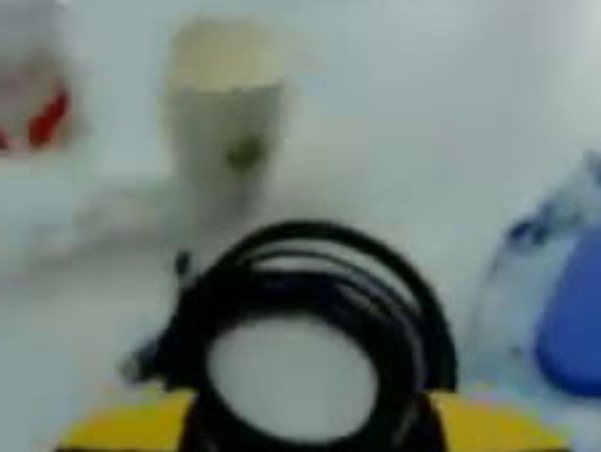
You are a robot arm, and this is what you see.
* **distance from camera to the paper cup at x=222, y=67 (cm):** 25.1
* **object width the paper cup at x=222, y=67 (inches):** 2.0
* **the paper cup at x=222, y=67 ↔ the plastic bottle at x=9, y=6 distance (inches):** 4.0
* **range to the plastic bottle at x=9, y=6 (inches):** 7.0
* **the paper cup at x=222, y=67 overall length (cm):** 10.0
